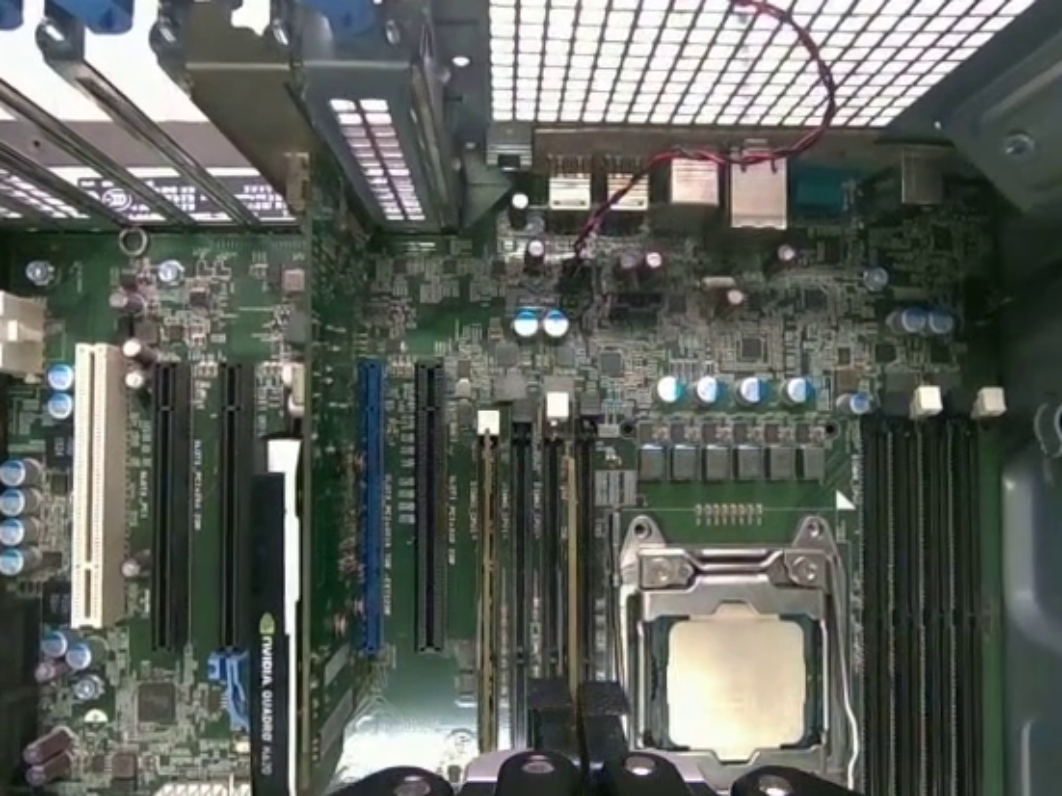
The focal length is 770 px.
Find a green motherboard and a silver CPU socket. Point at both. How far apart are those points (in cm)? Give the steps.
Green motherboard: pixel (721, 344), depth ≈ 24.9 cm
Silver CPU socket: pixel (741, 681), depth ≈ 23.8 cm
Gap across the image ≈ 10.6 cm
Depth gap = 24.9 - 23.8 = 1.1 cm
Distance = sqrt(gap across the image^2 + depth gap^2) = sqrt(10.6^2 + 1.1^2) = 10.7 cm
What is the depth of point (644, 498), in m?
0.25
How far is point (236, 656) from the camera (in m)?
0.23
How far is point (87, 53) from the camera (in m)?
0.14
